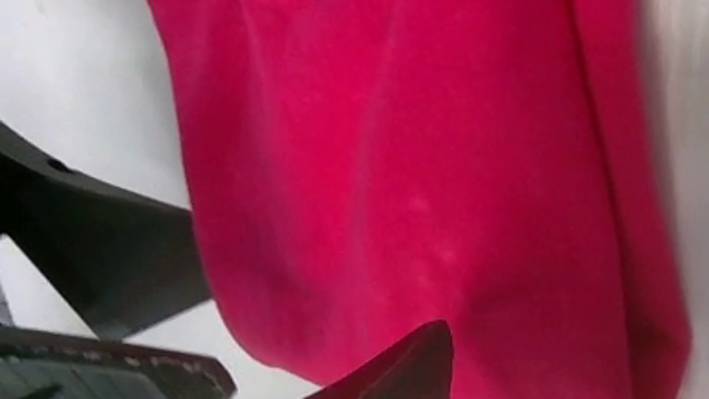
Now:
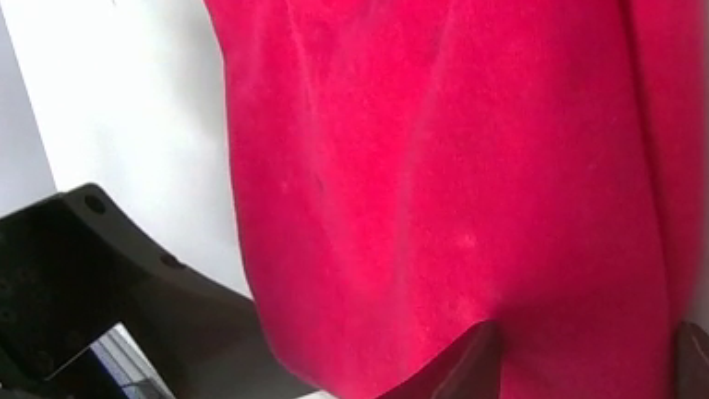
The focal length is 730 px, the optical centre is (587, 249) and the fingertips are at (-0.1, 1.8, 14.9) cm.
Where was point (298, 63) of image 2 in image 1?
[249, 49]
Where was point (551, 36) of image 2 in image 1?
[495, 6]
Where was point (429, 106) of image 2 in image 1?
[382, 80]
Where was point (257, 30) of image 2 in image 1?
[202, 22]
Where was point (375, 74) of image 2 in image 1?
[329, 54]
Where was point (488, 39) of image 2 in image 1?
[436, 12]
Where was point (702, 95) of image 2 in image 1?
[641, 58]
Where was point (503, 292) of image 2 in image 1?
[459, 253]
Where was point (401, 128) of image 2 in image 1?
[356, 104]
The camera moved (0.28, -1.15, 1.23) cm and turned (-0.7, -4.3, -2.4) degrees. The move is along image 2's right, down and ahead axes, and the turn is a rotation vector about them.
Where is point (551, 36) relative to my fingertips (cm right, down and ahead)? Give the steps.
In image 1: (495, 6)
Lens distortion: small
With the camera's turn undone = (495, 6) rotated by (0.7, 4.3, 2.4) degrees = (560, -5)
Shift in y = -5 − 36 = -41 px
Pixels from centre = -5 − 249 = -254 px
Depth = (focal length × move down − pixels from centre × move ahead) ÷ shift = (730 × (-1.15) − (-254) × 1.23) ÷ (-41) = (-839.5 − (-312.42)) ÷ (-41) = -527.08 ÷ (-41) = 12.9 cm
Right of the camera = (x − centre x) × depth ÷ focal length = (551 − 587) × 12.9 ÷ 730 = -0.6 cm
Down from the camera = (y − centre y) × depth ÷ focal length = (36 − 249) × 12.9 ÷ 730 = -3.8 cm
From the fingertips = (right, down, depth) − fingertips = (-0.6, -3.8, 12.9) − (-0.1, 1.8, 14.9) = (-0.5, -5.6, -2.0) cm
Is that point where the fingertips would close? no
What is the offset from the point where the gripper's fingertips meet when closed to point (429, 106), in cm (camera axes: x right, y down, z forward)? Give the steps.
In image 1: (382, 80)
Lens distortion: small
With the camera's turn undone = (382, 80) rotated by (0.7, 4.3, 2.4) degrees = (447, 66)
Shift in y = 66 − 106 = -40 px
Pixels from centre = 66 − 249 = -183 px
Depth = (focal length × move down − pixels from centre × move ahead) ÷ shift = (730 × (-1.15) − (-183) × 1.23) ÷ (-40) = (-839.5 − (-225.09)) ÷ (-40) = -614.41 ÷ (-40) = 15.4 cm
Right of the camera = (x − centre x) × depth ÷ focal length = (429 − 587) × 15.4 ÷ 730 = -3.3 cm
Down from the camera = (y − centre y) × depth ÷ focal length = (106 − 249) × 15.4 ÷ 730 = -3.0 cm
From the fingertips = (right, down, depth) − fingertips = (-3.3, -3.0, 15.4) − (-0.1, 1.8, 14.9) = (-3.2, -4.8, 0.5) cm
Is that point where the fingertips would close? no
